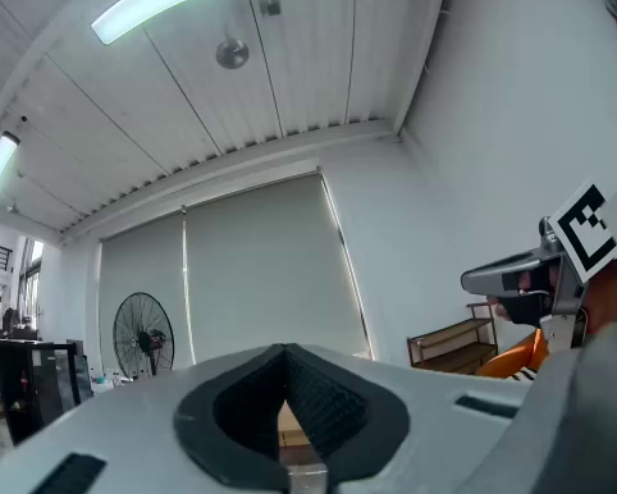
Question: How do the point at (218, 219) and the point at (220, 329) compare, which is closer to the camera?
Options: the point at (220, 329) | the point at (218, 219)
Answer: the point at (220, 329)

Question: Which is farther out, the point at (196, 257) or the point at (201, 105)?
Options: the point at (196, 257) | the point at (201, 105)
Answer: the point at (196, 257)

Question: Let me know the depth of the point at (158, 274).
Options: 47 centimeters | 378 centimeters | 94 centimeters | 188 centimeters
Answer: 188 centimeters

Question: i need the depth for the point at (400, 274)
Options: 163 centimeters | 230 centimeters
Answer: 163 centimeters

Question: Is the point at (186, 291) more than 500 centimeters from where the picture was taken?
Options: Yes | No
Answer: No

